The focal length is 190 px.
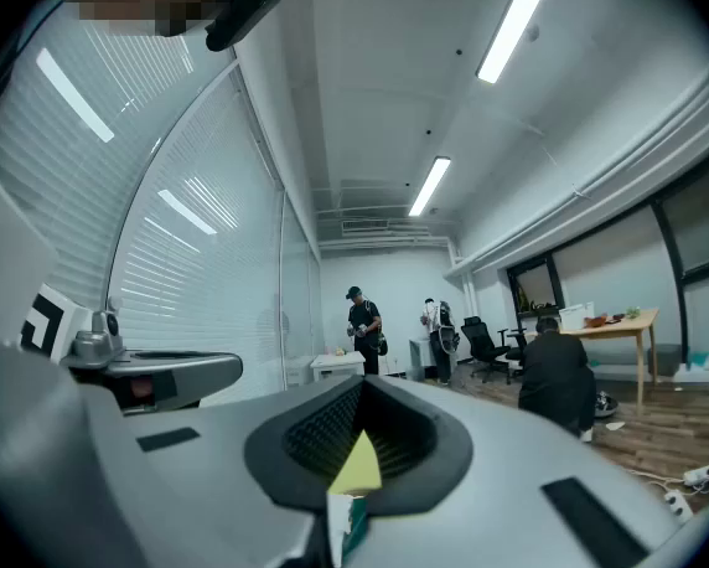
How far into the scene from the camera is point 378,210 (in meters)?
3.446

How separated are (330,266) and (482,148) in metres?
3.258

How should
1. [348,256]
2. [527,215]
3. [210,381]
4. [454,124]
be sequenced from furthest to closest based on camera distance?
[348,256] → [527,215] → [454,124] → [210,381]

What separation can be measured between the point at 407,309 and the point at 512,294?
1955mm

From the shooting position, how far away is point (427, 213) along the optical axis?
3486 millimetres

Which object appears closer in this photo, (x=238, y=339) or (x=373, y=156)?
(x=238, y=339)

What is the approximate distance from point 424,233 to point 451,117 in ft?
7.161

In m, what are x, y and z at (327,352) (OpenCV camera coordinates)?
(-0.392, 1.001, 2.615)

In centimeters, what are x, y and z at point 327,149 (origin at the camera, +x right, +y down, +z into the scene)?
(-35.8, -173.4, 209.4)

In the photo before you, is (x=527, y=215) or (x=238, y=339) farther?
(x=527, y=215)

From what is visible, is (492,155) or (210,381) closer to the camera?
(210,381)

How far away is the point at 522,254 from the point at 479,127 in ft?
6.045

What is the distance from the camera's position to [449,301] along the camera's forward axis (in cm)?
355.7

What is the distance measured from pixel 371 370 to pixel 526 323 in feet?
8.756

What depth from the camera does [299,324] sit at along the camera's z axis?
69.44 inches

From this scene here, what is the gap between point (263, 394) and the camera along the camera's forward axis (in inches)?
34.75

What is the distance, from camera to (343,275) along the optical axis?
3672 millimetres

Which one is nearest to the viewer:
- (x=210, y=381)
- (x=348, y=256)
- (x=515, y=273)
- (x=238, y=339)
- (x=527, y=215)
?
(x=210, y=381)

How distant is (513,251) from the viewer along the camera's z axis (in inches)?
87.38

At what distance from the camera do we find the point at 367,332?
8.669ft

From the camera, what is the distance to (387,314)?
11.566 feet

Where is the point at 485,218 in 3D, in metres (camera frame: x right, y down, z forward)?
(2.267, -1.139, 2.726)

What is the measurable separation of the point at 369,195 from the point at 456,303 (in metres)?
2.740
